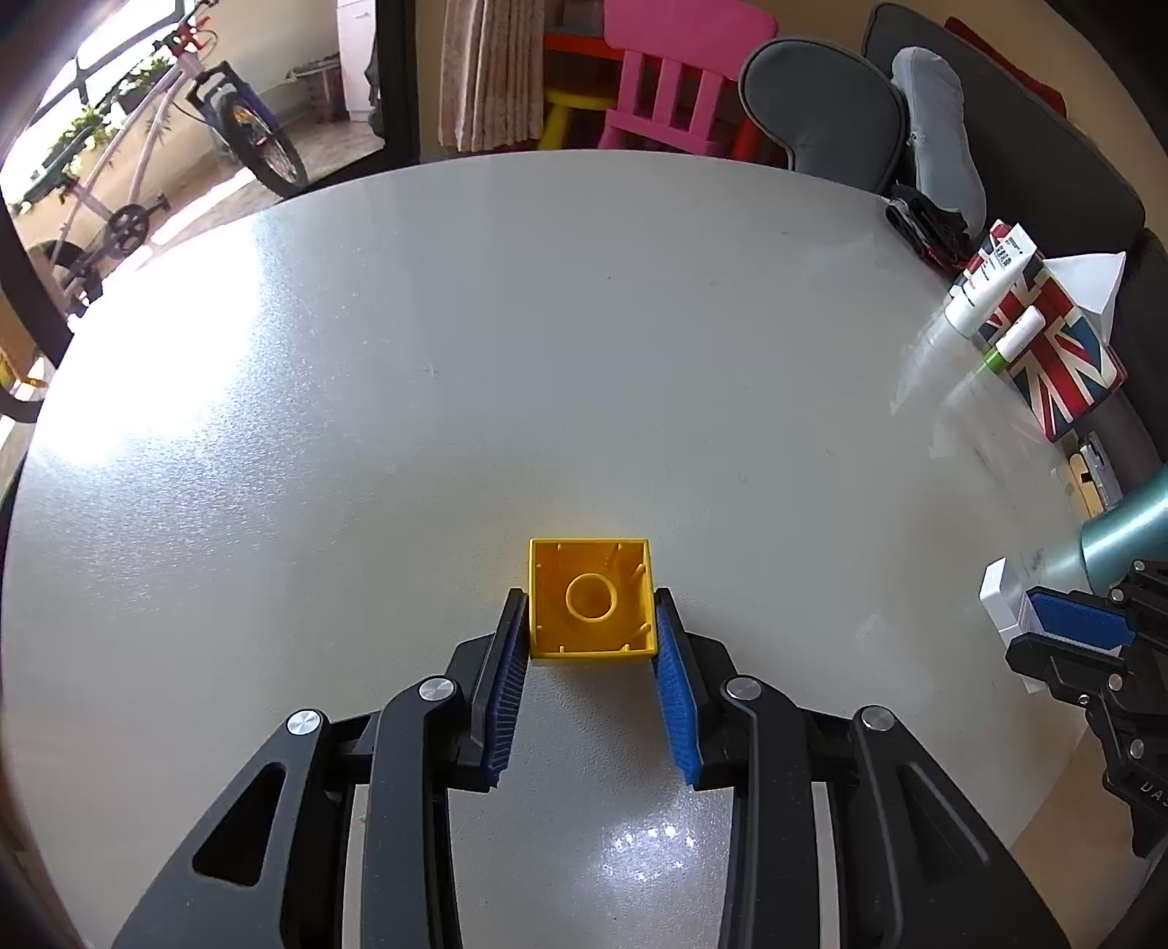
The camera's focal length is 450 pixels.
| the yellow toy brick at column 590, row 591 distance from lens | 114 mm |
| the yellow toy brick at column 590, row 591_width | 32 mm |
